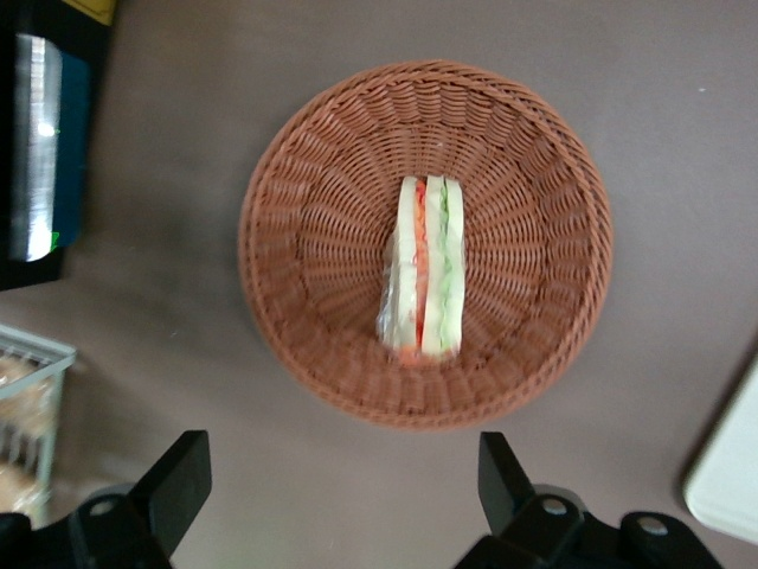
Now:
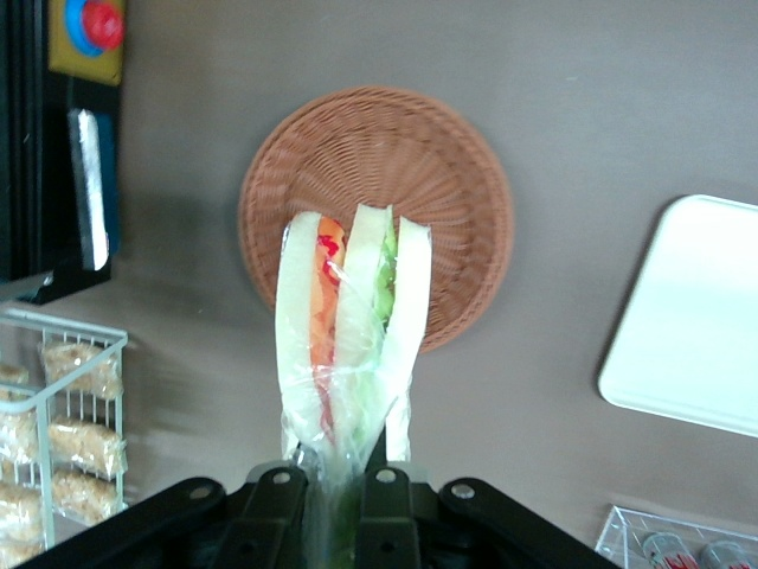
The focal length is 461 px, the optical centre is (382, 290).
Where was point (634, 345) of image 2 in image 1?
[737, 447]
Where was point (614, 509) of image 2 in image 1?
out of view
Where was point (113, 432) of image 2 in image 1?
[32, 480]
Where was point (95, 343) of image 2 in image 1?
[30, 359]
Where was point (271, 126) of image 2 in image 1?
[300, 106]
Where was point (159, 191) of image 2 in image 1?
[142, 173]
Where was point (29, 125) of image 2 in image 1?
out of view
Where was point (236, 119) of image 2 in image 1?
[255, 92]
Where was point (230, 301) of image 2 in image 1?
[214, 326]
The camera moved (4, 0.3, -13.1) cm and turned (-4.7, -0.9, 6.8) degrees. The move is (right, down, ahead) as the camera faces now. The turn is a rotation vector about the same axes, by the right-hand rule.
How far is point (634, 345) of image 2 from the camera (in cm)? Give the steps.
Same point in image 1: (737, 447)
Lens distortion: small
Corrected for the turn = (737, 447) rotated by (4.7, 0.9, -6.8) degrees = (755, 365)
Parallax in x = 755 - 634 = 121 px
Pixels from centre = 755 - 382 = 373 px
Depth = (focal length * move right - pixels from centre * move ahead) / parallax = (461 * 4 - 373 * (-13.1)) / 121 = (1844 - (-4886.3)) / 121 = 6730.3 / 121 = 55.6 cm
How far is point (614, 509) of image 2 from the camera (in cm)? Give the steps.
Same point in image 1: out of view, so can't triangulate
Depth by eye ~ 62.6 cm
